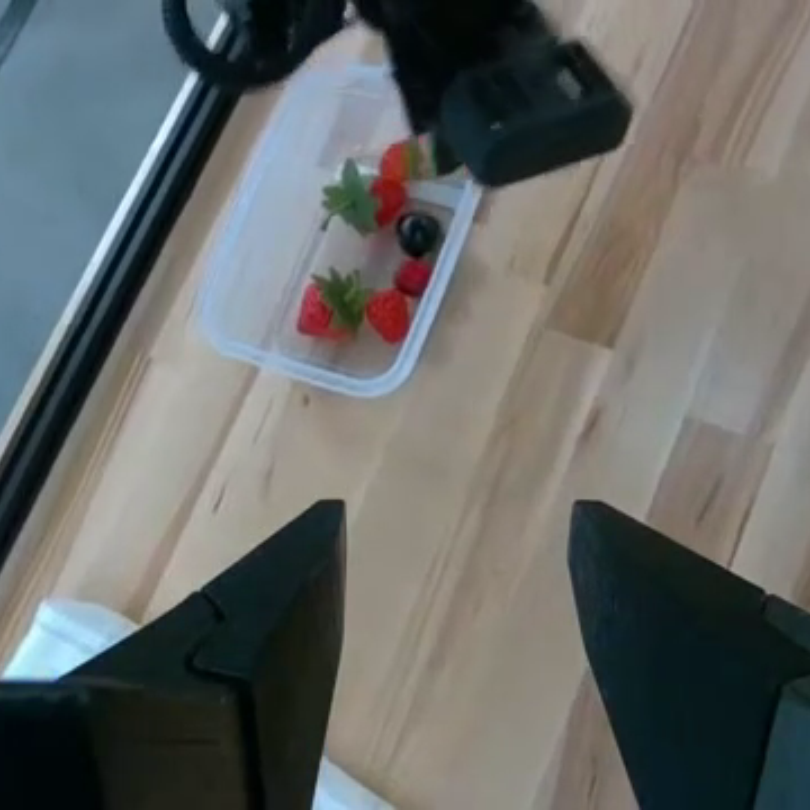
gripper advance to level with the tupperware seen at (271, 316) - 31.9 cm.
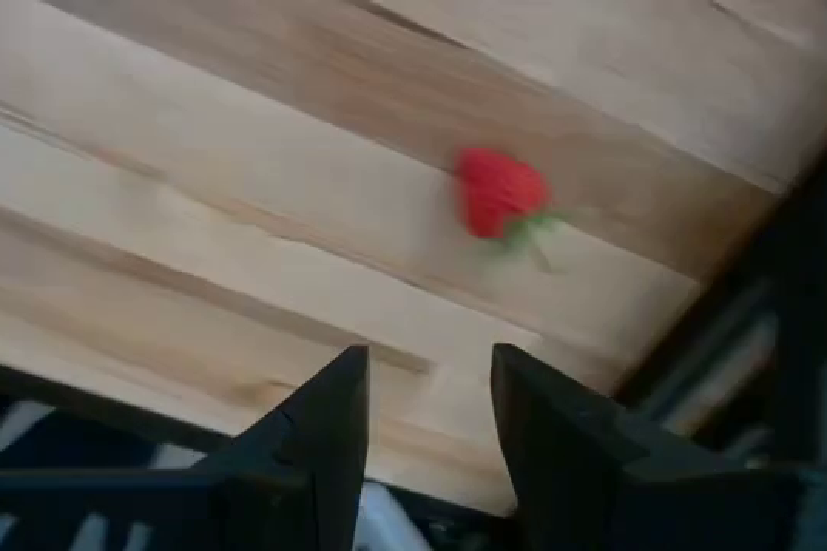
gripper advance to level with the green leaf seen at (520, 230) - 10.4 cm.
